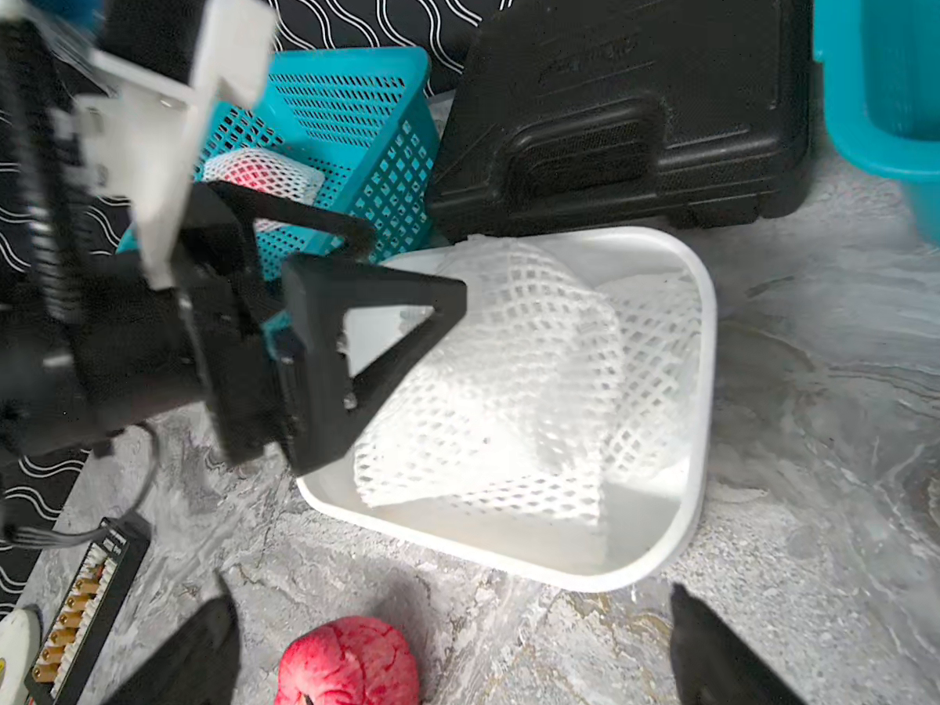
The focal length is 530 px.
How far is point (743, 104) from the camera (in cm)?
26.0
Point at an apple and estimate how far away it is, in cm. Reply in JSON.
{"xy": [347, 695], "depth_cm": 25.7}
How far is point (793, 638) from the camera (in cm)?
21.9
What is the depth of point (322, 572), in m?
0.367
